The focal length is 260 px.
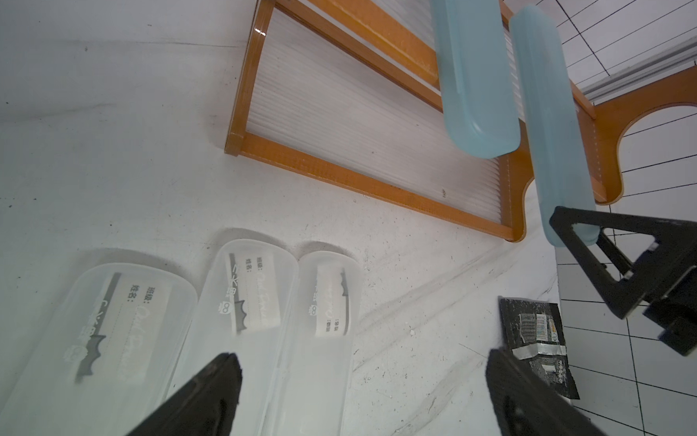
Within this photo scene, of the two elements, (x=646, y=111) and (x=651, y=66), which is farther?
(x=651, y=66)

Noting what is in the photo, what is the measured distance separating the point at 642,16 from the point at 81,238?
87.6 centimetres

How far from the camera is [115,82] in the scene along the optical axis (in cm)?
21.0

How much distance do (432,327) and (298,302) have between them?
0.671ft

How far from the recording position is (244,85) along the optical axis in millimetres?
230

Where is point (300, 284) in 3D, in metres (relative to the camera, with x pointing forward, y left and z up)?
(0.273, 0.048, -0.064)

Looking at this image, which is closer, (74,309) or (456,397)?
(74,309)

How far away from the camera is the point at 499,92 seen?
19.0 centimetres

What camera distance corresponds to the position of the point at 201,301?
22.5cm

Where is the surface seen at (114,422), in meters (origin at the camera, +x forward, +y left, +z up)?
(0.189, 0.163, -0.132)

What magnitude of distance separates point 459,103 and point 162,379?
287mm

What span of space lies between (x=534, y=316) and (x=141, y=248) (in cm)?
59.5

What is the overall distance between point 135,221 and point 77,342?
82 mm

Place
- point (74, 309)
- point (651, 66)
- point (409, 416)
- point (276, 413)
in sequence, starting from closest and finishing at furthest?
point (74, 309)
point (276, 413)
point (409, 416)
point (651, 66)

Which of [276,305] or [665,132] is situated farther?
[665,132]

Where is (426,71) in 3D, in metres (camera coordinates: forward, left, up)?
(0.181, -0.055, 0.096)

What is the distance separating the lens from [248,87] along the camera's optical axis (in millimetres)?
231

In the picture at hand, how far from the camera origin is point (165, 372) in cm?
20.7

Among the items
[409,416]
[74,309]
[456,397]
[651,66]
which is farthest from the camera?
[651,66]

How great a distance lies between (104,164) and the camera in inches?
7.90

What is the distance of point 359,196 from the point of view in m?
0.328

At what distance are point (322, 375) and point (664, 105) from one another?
0.522 meters

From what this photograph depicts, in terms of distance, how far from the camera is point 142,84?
0.720 feet
